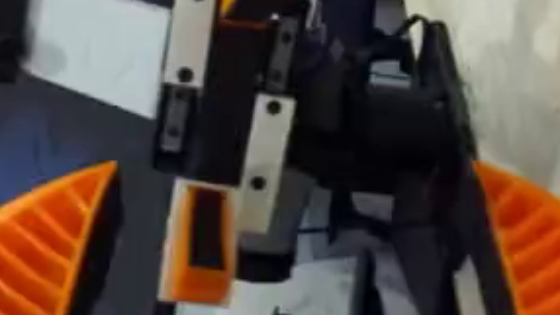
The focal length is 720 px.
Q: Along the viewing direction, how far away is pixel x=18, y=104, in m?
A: Roughly 2.713 m.
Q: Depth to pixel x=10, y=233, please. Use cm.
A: Roughly 14.5 cm.
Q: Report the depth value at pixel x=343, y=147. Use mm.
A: Roughly 482 mm.
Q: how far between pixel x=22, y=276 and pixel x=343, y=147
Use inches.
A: Roughly 14.2 in.
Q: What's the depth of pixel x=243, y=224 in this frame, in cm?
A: Roughly 36.5 cm.
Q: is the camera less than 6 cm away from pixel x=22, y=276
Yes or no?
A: No.
